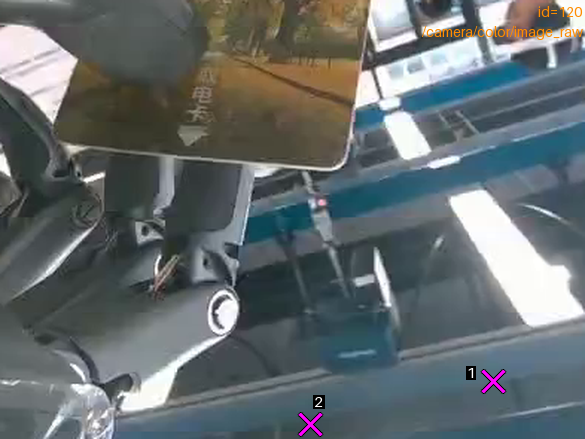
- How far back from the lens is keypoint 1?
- About 2.40 m.
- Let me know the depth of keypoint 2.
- About 2.53 m.
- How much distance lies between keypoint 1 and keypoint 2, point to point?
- About 0.67 m.
